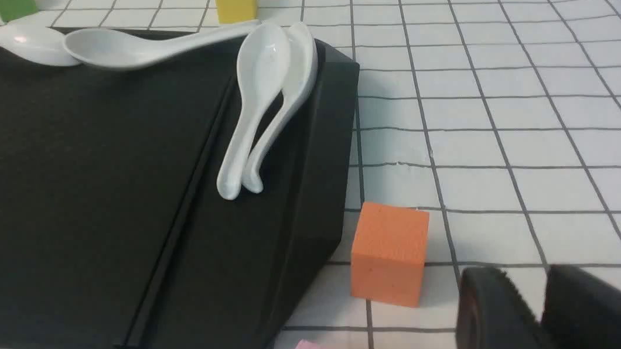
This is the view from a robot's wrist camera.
Which of these two is further from the camera: the spot at 183,339, the spot at 447,35? Answer: the spot at 447,35
Which of these two is further from the camera: the spot at 407,113, the spot at 228,262? Answer: the spot at 407,113
Which of these two is further from the camera: the spot at 7,255, the spot at 599,321? Answer: the spot at 7,255
distance the spot at 183,339 and the spot at 7,255
Use inches. A rough figure will do. Answer: 5 in
Estimate the real-world distance between the spot at 447,35 and the spot at 599,321. Use inches. A rough figure will do. Answer: 15 in
I want to know how far the spot at 542,198 is from the camera. Use inches. A rough figure will do. Answer: 12 in
Can you estimate how far the spot at 407,113 is from the spot at 228,262 in inches? A rough figure will do. Answer: 7 in
